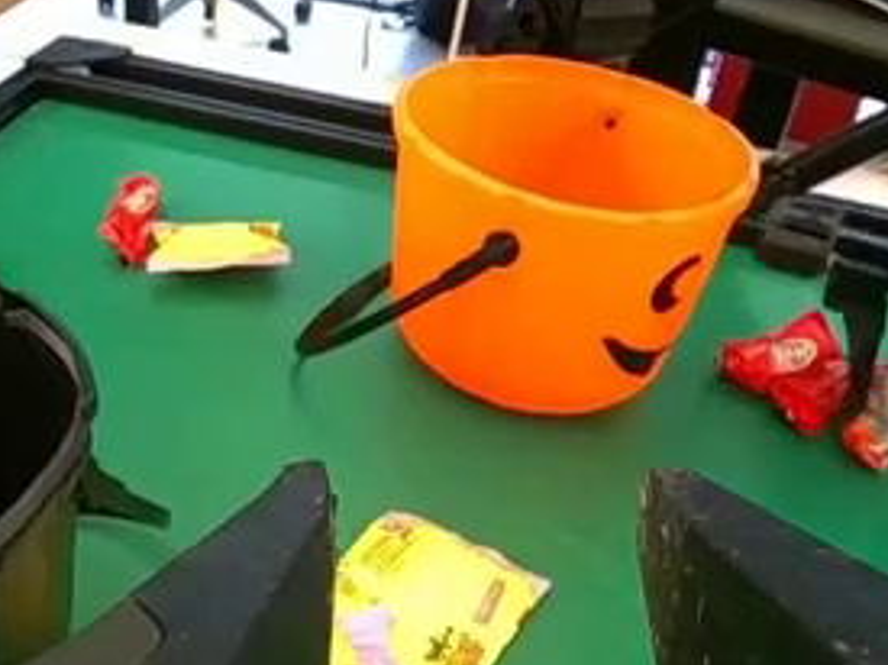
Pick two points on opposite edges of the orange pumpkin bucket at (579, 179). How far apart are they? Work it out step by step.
Actual size ≈ 15.0 cm
Edge pixels: (397, 185), (693, 306)
Size in pixels = √((693 - 397)² + (306 - 185)²) = 320 px
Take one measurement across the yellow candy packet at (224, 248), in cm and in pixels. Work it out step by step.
Actual size ≈ 7.7 cm
Edge pixels: (153, 248), (289, 248)
Size in pixels = 289 - 153 = 136 px
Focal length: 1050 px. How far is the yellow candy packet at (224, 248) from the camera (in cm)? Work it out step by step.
Depth = focal length · actual size / size in pixels = 1050 · 7.7 / 136 = 59.4 cm
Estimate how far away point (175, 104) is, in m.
0.761
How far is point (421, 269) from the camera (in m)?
0.496
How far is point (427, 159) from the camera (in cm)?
46.7
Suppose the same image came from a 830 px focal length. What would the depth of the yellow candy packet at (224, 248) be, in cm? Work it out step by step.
Depth = focal length · actual size / size in pixels = 830 · 7.7 / 136 = 47.0 cm
